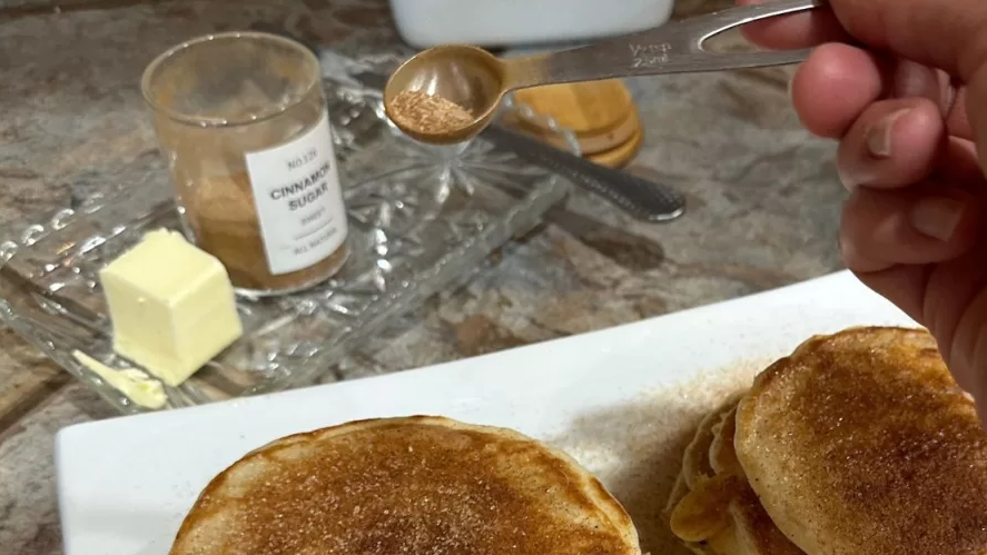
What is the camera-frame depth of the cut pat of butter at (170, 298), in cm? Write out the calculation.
Opposite edges: (125, 251), (211, 360)
Physical size parallel to the image plane ≈ 4.4 cm
Apparent size = sqrt((211 - 125)^2 + (360 - 251)^2) = 139 px
Focal length ≈ 1080 px
Distance from the camera = focal length * physical size / apparent size = 1080 * 4.4 / 139 = 34.2 cm
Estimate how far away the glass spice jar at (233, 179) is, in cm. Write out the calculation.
Opposite edges: (221, 33), (274, 293)
Physical size parallel to the image plane ≈ 9.2 cm
Apparent size = sqrt((274 - 221)^2 + (293 - 33)^2) = 265 px
Distance from the camera = focal length * physical size / apparent size = 1080 * 9.2 / 265 = 37.5 cm
